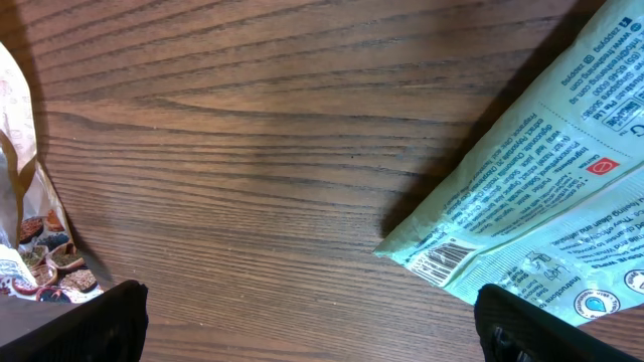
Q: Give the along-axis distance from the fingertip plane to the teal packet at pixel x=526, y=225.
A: 2.8 cm.
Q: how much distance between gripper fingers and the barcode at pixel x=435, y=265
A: 6.5 cm.
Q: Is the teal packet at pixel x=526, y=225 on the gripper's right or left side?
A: Right.
